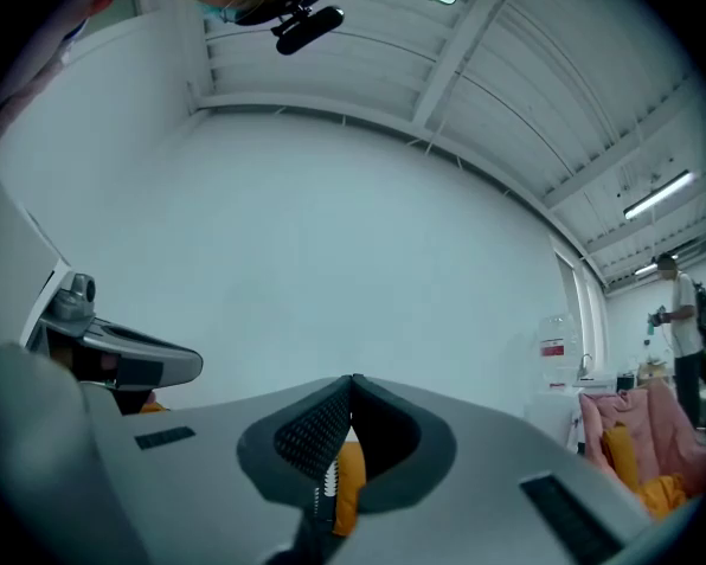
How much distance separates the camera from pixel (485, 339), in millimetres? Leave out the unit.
807
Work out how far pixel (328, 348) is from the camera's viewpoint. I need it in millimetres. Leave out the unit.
652
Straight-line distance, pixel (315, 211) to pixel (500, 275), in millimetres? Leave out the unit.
1207
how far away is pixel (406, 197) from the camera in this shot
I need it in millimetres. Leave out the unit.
990
